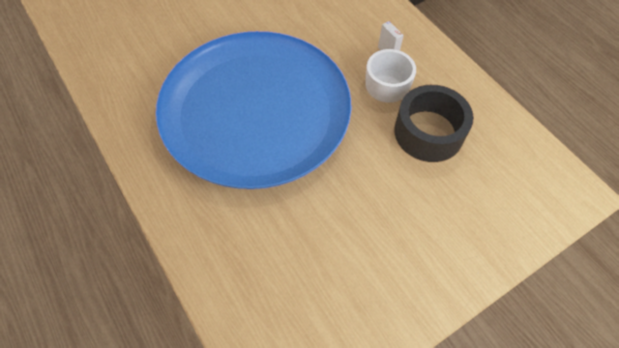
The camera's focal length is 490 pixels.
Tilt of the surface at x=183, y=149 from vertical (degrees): 69
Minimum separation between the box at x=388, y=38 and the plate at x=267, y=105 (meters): 0.09
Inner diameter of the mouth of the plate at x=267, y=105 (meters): 0.28
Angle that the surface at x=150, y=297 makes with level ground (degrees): 0
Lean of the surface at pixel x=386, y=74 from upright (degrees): 89
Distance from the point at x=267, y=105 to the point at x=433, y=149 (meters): 0.25
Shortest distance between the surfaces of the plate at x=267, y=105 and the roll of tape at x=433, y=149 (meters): 0.07
